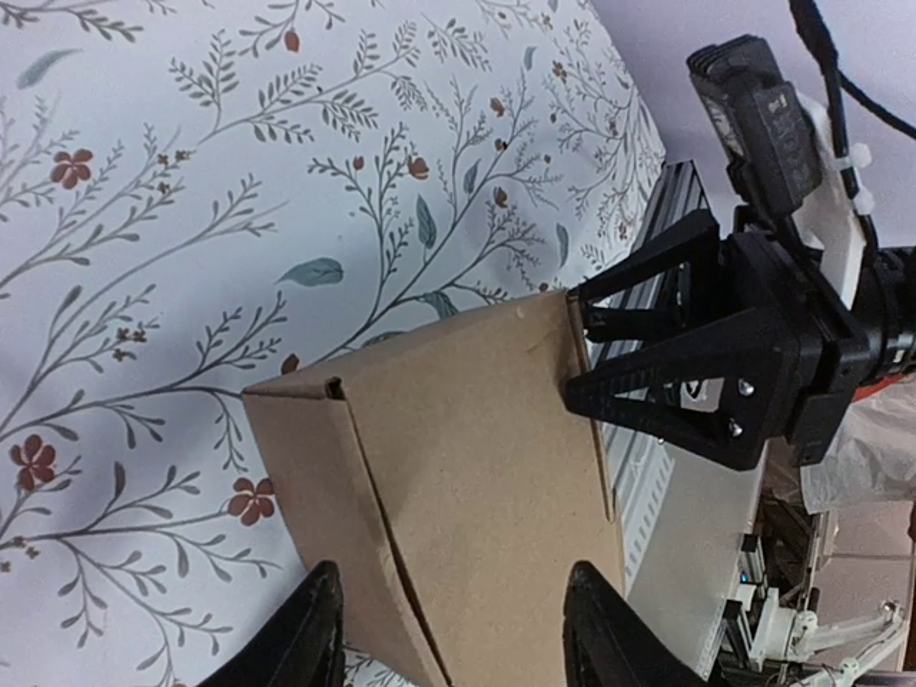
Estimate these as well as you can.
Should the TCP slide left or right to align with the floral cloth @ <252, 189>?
With respect to the fingers, the floral cloth @ <252, 189> is located on the left.
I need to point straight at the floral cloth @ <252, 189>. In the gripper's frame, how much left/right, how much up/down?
The alignment correction needed for the floral cloth @ <252, 189> in the gripper's own frame is 0.071 m to the left and 0.068 m up.
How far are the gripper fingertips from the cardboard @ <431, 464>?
The separation between the fingertips and the cardboard @ <431, 464> measures 0.038 m.
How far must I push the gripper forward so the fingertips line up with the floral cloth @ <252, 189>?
The fingertips would come level with the floral cloth @ <252, 189> after a forward move of 0.101 m.
